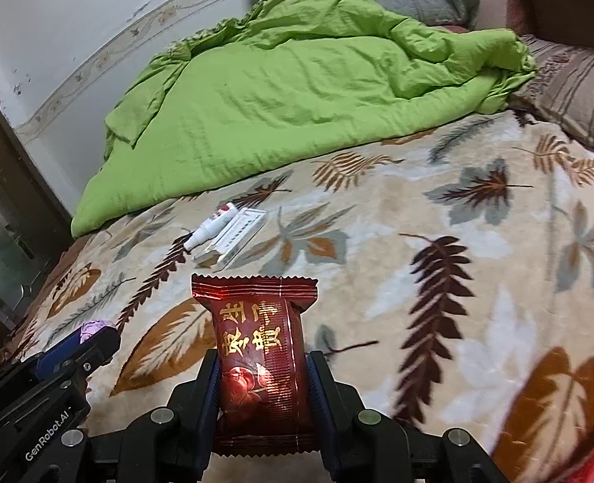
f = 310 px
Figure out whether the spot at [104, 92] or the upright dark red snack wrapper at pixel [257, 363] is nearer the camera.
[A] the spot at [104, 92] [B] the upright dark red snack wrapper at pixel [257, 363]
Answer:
[B]
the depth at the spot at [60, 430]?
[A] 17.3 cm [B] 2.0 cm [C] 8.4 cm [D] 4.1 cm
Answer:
[C]
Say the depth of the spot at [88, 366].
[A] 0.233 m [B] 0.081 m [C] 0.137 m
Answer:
[C]
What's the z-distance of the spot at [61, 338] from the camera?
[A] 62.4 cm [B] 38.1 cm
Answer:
[B]
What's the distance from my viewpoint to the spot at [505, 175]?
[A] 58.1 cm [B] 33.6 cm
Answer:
[B]
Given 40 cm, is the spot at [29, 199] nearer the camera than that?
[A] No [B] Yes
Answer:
[A]
